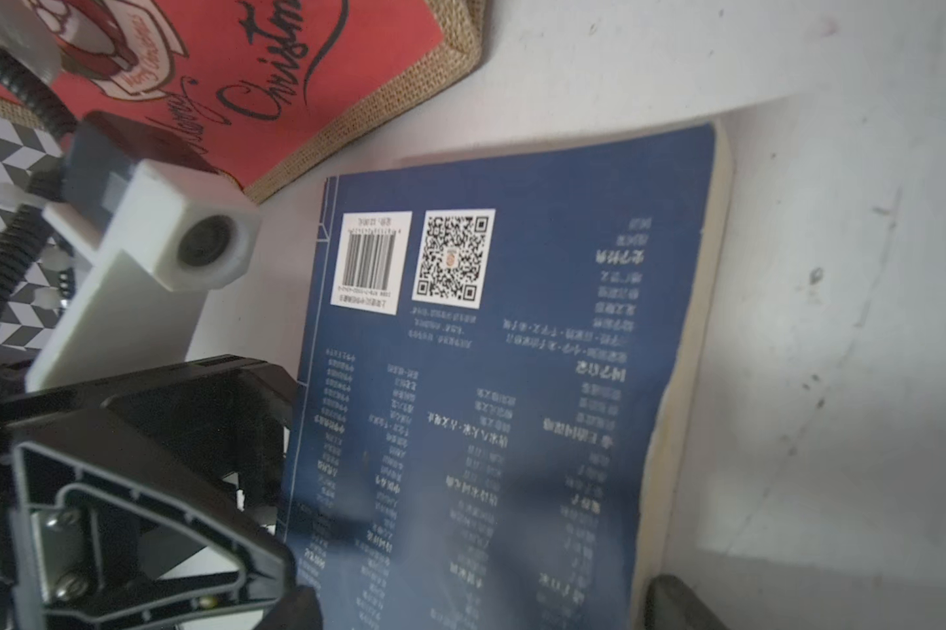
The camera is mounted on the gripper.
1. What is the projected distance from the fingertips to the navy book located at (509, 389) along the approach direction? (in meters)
0.030
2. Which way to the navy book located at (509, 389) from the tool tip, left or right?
right
